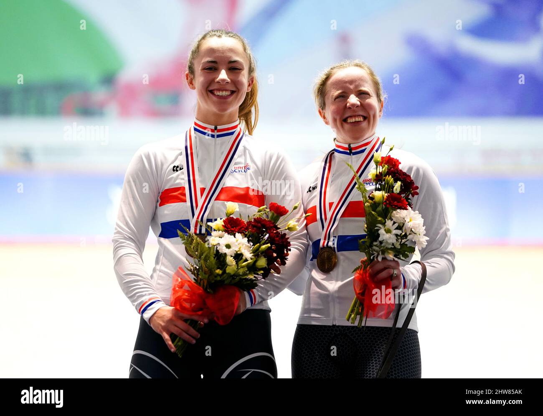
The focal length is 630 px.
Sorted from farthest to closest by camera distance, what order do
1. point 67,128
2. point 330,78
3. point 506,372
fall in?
point 67,128 > point 506,372 > point 330,78

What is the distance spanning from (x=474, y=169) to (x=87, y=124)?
336 cm

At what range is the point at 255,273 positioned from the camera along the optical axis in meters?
2.26

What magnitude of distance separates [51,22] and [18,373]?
10.8 ft

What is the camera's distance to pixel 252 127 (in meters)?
2.92

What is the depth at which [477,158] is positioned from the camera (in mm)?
5621

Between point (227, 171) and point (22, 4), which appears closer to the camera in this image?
point (227, 171)

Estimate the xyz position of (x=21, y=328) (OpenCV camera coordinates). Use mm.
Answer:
(-1867, 901, 4699)

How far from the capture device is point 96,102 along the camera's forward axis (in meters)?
5.86

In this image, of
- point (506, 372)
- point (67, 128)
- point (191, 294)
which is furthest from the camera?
point (67, 128)

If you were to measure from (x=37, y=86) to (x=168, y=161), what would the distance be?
3.92 meters

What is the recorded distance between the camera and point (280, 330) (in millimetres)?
4625

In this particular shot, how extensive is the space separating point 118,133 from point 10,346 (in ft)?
6.93

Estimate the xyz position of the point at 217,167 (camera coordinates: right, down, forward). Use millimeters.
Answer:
(-221, -166, 2572)

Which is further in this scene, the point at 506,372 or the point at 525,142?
the point at 525,142

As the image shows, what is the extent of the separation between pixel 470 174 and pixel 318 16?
6.48 ft

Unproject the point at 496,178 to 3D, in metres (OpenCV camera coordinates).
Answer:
(1.99, -0.26, 5.55)

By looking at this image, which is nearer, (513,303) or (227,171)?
(227,171)

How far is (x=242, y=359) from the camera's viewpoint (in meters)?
2.33

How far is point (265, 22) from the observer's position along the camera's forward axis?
227 inches

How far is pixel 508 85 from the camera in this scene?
18.8 ft

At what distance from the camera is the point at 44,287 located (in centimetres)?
525

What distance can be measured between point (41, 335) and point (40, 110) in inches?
91.7
